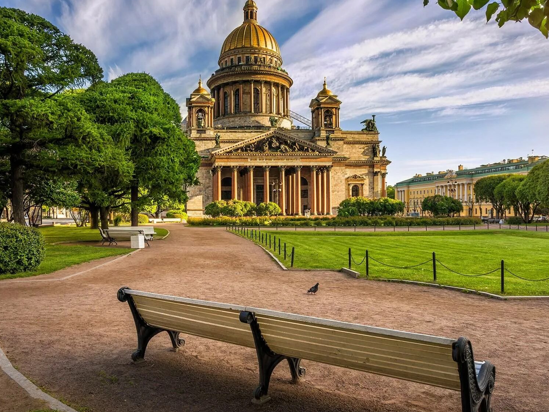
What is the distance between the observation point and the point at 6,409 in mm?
4517

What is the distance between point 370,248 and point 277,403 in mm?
19572

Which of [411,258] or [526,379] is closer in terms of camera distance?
[526,379]

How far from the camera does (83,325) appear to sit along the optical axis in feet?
26.3

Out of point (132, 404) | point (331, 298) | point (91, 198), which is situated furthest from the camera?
point (91, 198)

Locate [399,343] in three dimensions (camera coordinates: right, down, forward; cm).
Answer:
(115, 126, 381)

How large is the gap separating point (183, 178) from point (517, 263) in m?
24.5

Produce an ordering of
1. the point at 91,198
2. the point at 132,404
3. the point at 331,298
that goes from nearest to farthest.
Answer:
the point at 132,404 < the point at 331,298 < the point at 91,198

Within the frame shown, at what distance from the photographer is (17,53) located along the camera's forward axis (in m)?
18.4

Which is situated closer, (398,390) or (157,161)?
(398,390)

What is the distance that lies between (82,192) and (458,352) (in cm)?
2974

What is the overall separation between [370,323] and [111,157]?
1851 centimetres

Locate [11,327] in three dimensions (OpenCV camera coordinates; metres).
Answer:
(-4.81, 2.23, 7.76)

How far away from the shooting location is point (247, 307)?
4.71 metres

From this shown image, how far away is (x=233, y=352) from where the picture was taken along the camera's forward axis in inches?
261

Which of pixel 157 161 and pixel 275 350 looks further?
pixel 157 161

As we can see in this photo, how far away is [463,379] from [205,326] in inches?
121

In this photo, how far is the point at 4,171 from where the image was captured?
68.0 feet

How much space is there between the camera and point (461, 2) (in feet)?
15.4

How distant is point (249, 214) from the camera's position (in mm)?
55905

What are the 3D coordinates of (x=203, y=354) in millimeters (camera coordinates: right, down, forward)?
(-1098, 2296, 6489)

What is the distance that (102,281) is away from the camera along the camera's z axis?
42.5 ft

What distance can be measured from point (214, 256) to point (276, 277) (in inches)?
251
